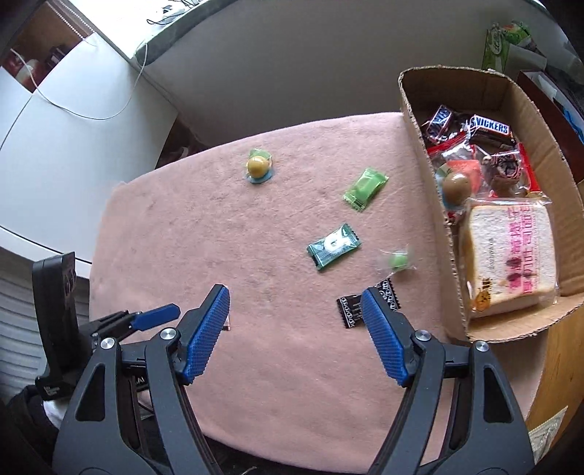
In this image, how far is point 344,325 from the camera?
7.32 inches

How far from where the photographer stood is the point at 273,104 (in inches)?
28.30

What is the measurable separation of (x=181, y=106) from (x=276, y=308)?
83.8 centimetres

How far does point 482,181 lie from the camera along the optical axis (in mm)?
146

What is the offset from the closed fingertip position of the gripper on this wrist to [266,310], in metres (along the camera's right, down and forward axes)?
(-0.028, 0.043, 0.086)

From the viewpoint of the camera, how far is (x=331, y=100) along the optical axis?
69.2 centimetres

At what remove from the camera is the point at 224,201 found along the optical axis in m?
0.281

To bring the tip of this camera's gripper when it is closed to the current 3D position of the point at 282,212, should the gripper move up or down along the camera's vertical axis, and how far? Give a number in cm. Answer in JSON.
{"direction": "up", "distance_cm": 5.7}

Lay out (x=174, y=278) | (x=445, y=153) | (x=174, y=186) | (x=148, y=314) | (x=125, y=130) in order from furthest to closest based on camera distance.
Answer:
(x=125, y=130), (x=174, y=186), (x=174, y=278), (x=148, y=314), (x=445, y=153)

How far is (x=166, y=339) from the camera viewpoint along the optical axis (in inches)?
2.67

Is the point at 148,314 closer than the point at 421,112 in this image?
Yes

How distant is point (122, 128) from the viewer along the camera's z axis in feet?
1.601

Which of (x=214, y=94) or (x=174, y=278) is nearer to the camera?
(x=174, y=278)

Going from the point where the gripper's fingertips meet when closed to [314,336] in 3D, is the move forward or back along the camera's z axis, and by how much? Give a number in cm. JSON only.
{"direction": "forward", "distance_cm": 6.2}

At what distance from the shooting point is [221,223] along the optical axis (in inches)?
10.65

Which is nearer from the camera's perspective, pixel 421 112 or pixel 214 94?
pixel 421 112

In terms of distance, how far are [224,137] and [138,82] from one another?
1.505 feet

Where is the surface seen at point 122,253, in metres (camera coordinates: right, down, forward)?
(-0.329, 0.043, 0.341)

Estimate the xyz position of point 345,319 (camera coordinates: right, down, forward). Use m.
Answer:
(0.047, 0.079, 0.186)

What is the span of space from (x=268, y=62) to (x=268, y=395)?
2.533ft

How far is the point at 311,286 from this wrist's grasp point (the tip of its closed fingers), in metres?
0.083

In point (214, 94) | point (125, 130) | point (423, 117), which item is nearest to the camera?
point (423, 117)

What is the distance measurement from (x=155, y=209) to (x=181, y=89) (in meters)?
0.565

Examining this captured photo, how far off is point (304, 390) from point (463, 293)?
164mm

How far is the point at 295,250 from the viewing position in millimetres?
226

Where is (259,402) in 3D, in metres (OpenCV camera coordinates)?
(-0.035, 0.178, 0.182)

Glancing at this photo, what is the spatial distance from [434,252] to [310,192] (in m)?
0.143
